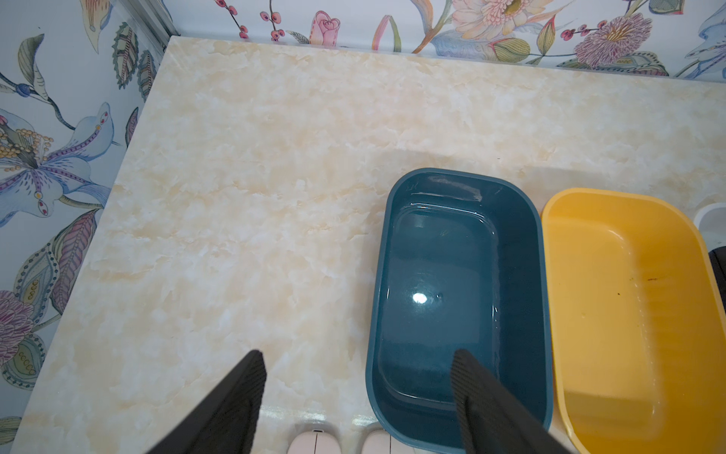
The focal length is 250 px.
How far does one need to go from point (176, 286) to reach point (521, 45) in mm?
607

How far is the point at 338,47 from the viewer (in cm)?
43.7

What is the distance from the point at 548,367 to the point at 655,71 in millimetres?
532

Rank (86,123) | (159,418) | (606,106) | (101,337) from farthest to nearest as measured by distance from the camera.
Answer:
1. (606,106)
2. (86,123)
3. (101,337)
4. (159,418)

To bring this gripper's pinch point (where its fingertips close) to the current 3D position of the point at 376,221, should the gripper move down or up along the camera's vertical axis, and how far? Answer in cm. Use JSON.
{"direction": "up", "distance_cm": 5.1}

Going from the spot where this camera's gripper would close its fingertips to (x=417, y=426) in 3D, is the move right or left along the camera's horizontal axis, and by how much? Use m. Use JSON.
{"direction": "right", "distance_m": 0.052}

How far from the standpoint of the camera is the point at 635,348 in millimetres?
288

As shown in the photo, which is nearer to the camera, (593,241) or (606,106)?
(593,241)

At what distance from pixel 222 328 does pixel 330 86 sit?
0.35 m

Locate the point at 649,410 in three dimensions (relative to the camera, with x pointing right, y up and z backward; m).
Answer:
(0.306, -0.187, -0.268)

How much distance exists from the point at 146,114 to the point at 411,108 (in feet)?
1.29

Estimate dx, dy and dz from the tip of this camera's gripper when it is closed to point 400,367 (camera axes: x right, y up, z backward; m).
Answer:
(0.044, -0.099, -0.184)

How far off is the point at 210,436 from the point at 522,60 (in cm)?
58.5

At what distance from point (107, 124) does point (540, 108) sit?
64.9 cm

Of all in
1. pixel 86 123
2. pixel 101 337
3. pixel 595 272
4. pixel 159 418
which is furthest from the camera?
pixel 86 123

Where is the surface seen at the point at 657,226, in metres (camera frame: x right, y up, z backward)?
(0.328, -0.005, -0.280)

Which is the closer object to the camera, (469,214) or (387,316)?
(387,316)

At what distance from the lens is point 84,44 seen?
33.5cm

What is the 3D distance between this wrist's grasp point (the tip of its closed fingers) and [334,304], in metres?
0.21

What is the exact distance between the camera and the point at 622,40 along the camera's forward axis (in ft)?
1.29

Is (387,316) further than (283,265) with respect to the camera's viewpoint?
No

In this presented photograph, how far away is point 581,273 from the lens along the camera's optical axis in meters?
0.31

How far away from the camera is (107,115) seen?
14.64 inches

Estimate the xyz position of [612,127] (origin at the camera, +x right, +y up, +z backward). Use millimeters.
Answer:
(381, 134, -384)

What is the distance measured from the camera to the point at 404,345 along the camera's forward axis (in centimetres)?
28.6

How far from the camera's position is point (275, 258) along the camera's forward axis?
1.039 ft

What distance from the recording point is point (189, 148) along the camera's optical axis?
1.179 ft
